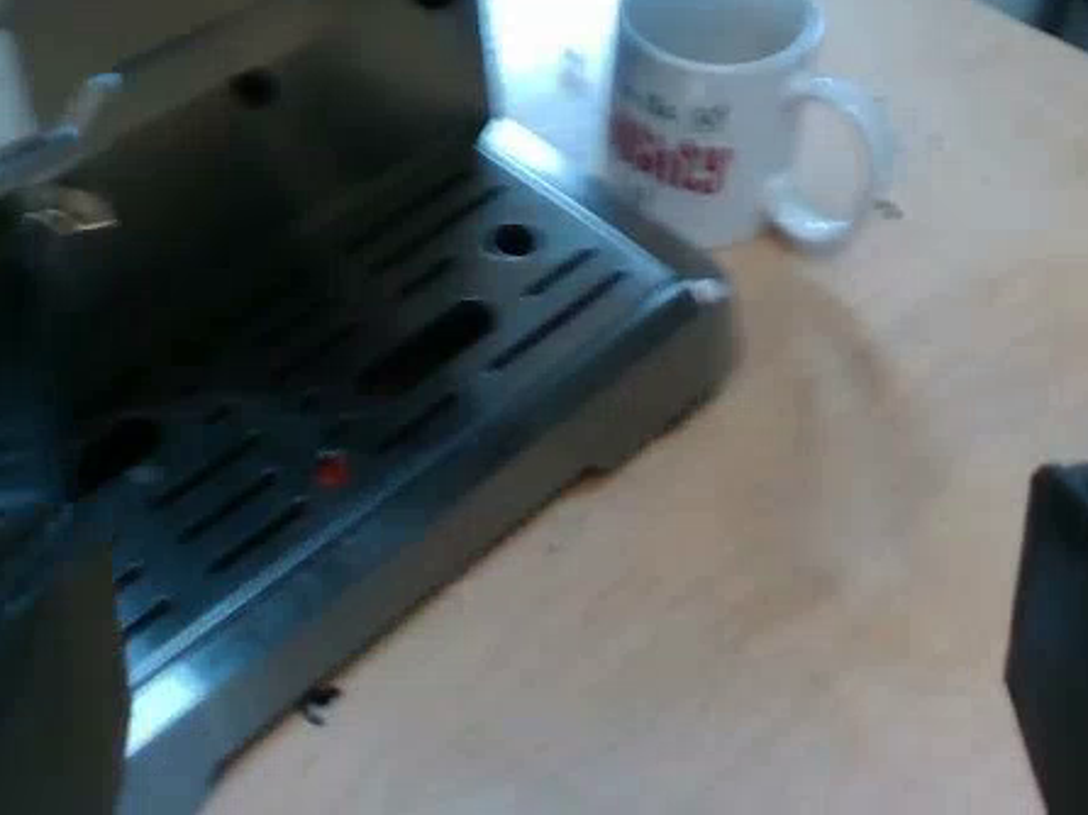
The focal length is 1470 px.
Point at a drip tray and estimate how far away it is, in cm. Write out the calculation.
Pixel: (484, 340)
Endpoints: (237, 313), (449, 578)
Size in pixels = √((449 - 237)² + (578 - 313)²) = 339 px
Actual size ≈ 11.4 cm
Depth = focal length × actual size / size in pixels = 1470 × 11.4 / 339 = 49.4 cm
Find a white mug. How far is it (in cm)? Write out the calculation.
Pixel: (715, 81)
Endpoints: (611, 101), (874, 101)
Size in pixels = 874 - 611 = 263 px
Actual size ≈ 10.0 cm
Depth = focal length × actual size / size in pixels = 1470 × 10.0 / 263 = 55.9 cm
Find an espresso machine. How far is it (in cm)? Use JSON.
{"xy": [130, 203], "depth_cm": 45.8}
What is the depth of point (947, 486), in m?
0.524
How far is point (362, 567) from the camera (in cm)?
43.1
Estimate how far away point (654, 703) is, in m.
0.459
